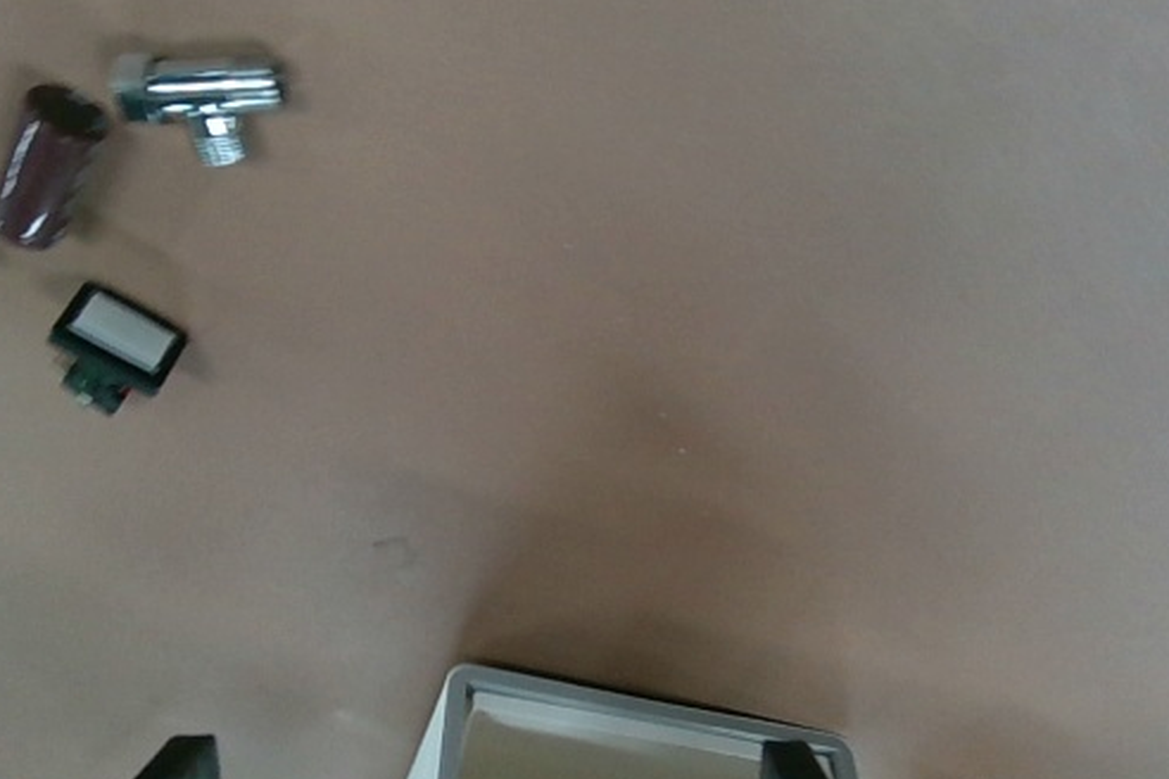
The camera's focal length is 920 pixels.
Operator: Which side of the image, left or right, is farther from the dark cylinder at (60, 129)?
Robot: right
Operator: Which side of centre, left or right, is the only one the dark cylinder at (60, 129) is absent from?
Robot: right
